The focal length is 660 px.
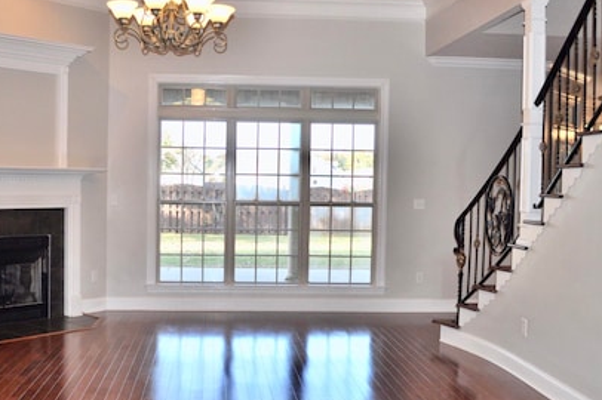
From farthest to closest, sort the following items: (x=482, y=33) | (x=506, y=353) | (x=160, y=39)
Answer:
(x=482, y=33), (x=506, y=353), (x=160, y=39)

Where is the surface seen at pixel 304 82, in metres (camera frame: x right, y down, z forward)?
(0.03, -1.29, 7.23)

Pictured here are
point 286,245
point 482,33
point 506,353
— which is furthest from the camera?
point 286,245

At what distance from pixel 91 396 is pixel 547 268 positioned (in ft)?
10.5

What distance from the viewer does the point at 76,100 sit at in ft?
21.6

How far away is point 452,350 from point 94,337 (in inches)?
125

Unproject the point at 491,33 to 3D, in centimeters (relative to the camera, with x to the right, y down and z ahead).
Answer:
(178, -157, 633)

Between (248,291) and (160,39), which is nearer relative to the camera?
(160,39)

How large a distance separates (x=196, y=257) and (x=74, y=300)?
4.53 ft

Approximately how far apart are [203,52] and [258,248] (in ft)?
7.31

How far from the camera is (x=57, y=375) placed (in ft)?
15.2

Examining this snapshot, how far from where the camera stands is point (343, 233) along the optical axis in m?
7.44

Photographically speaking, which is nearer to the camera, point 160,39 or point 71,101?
point 160,39

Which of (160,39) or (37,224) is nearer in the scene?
(160,39)

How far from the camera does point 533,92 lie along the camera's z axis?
4.96m

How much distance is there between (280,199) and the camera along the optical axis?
24.1ft

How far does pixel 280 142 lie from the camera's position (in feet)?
24.0

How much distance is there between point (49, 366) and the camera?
4829mm

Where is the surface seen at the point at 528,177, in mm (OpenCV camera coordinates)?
(1660, -168, 4957)

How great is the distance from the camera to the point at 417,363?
533 cm

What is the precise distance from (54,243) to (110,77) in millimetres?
1858

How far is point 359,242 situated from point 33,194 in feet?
11.6

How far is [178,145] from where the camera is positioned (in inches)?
282
